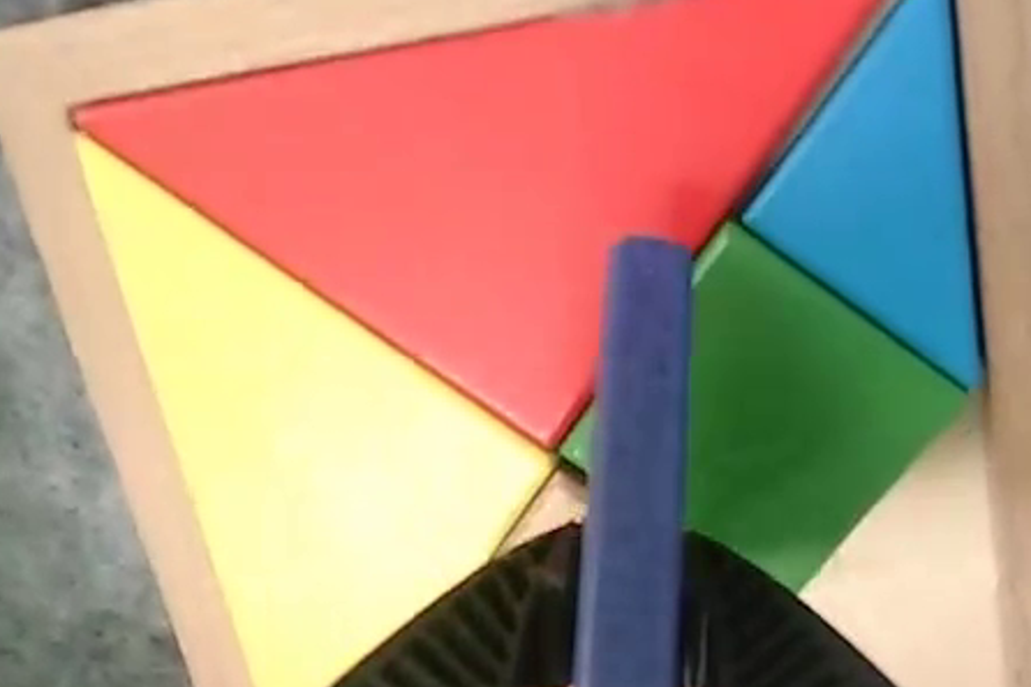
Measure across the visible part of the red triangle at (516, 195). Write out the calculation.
Real span ≈ 4.8 cm
Opposite edges: (485, 30), (561, 434)
Apparent span = √((561 − 485)² + (434 − 30)²) = 411 px
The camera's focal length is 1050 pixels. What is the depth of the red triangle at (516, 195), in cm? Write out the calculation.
Depth = focal length × real span / apparent span = 1050 × 4.8 / 411 = 12.3 cm
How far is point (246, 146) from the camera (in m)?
0.125
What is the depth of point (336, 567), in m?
0.142
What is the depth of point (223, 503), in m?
0.141
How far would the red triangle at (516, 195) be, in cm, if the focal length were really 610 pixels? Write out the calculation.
Depth = focal length × real span / apparent span = 610 × 4.8 / 411 = 7.1 cm
